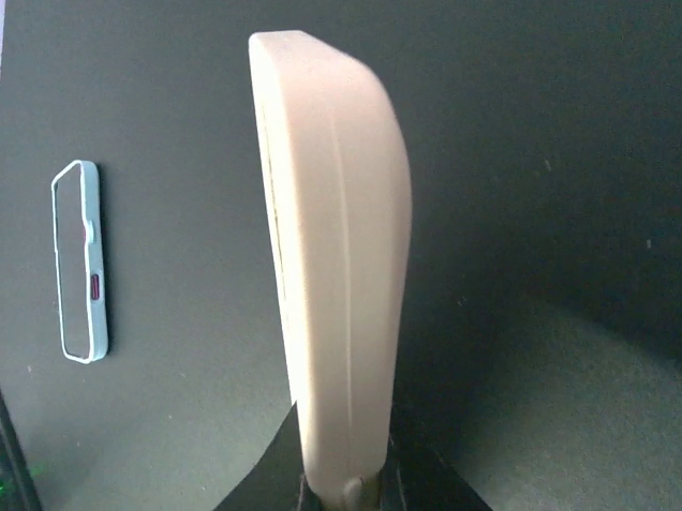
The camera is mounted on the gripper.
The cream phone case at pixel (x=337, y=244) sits 0.050 m from the camera.
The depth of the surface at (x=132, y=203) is 0.279 m.
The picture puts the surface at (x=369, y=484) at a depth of 0.065 m.
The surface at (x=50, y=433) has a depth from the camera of 0.410 m.
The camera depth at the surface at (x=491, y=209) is 0.122 m.
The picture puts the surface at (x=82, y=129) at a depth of 0.341 m.
